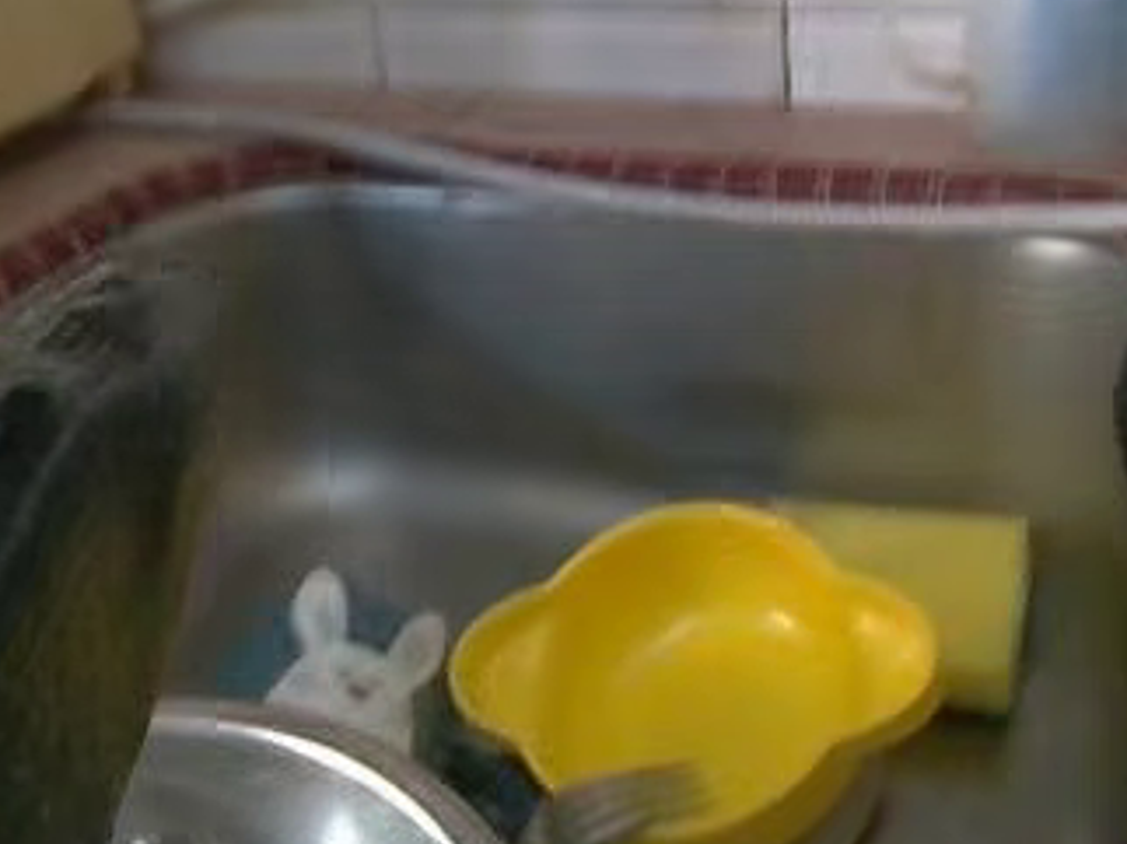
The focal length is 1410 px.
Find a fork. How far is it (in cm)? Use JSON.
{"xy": [596, 814], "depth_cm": 39.6}
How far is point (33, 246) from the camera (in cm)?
52.9
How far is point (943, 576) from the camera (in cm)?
48.3
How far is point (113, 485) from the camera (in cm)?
7.6
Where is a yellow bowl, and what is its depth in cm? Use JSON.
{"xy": [705, 639], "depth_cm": 44.7}
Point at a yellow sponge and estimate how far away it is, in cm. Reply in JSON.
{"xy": [960, 562], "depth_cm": 48.7}
